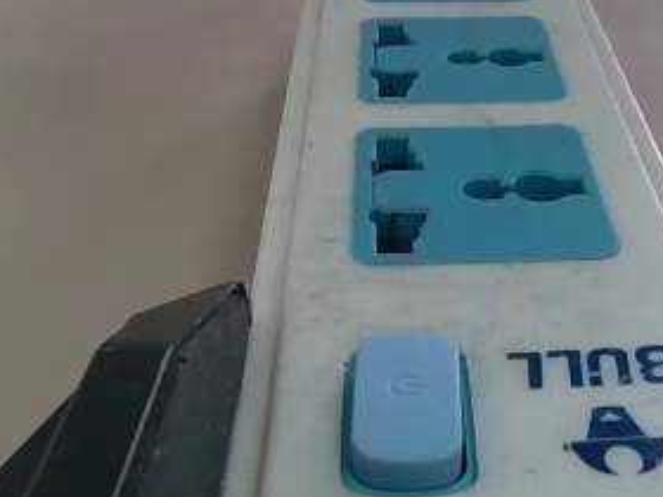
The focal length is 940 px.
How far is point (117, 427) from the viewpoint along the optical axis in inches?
2.89

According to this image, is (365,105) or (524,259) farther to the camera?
(365,105)

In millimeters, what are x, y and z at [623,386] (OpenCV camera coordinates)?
(30, 14, 95)

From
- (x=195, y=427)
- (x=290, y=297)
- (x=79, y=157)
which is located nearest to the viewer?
(x=195, y=427)

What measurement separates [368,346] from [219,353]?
0.016m

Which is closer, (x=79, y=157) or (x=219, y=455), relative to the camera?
(x=219, y=455)

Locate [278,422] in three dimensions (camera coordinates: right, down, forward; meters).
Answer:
(-0.005, 0.018, 0.095)

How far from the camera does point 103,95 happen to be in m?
0.227

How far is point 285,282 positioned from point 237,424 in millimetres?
25

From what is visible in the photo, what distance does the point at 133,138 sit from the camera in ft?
0.694

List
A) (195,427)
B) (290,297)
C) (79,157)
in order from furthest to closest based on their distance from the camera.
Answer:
(79,157) → (290,297) → (195,427)

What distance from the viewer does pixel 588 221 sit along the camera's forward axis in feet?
0.402

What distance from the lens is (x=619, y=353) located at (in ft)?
0.326

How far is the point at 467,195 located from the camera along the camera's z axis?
5.31 inches

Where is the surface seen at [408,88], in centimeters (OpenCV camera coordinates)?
(1.4, -2.8, 16.5)

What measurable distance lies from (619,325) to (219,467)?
4.7cm

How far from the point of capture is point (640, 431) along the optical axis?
0.090 metres

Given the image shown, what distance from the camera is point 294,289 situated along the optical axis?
0.114 metres

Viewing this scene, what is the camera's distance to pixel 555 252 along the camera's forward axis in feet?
0.384

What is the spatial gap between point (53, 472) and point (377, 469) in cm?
3.0

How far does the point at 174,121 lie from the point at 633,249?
0.128 meters

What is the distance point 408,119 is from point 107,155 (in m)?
0.083

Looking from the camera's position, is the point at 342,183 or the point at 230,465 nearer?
the point at 230,465
